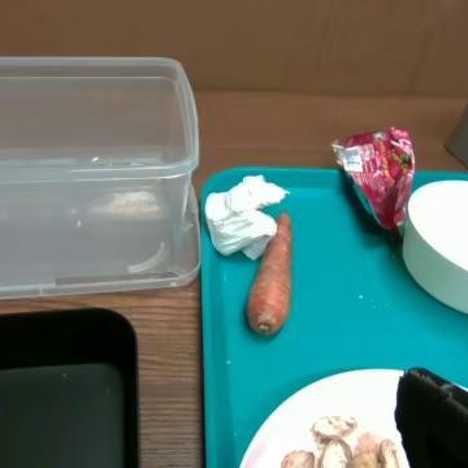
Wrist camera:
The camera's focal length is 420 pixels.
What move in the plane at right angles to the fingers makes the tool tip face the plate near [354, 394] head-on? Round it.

0.09 m to the right, 0.11 m down

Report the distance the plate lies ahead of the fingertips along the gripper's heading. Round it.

0.10 m

